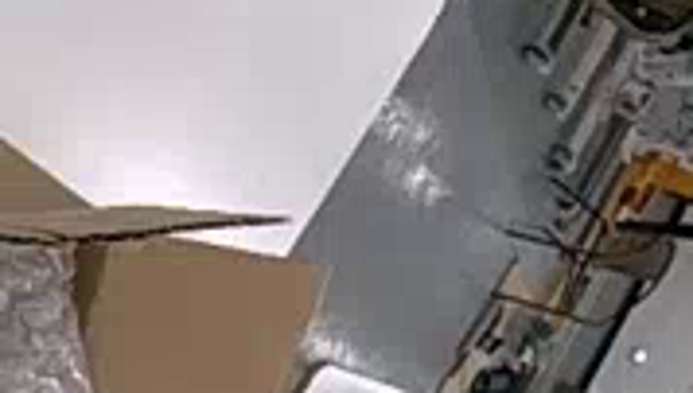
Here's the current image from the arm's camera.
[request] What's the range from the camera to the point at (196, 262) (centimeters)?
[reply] Approx. 29.0 cm.
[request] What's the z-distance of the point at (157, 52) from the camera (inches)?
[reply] Approx. 16.6 in.
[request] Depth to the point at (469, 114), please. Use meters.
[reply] Approx. 3.198 m.
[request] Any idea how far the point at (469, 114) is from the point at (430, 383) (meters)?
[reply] Approx. 1.686 m.
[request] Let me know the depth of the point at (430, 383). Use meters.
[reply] Approx. 4.307 m.
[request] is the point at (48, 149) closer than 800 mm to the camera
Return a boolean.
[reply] True
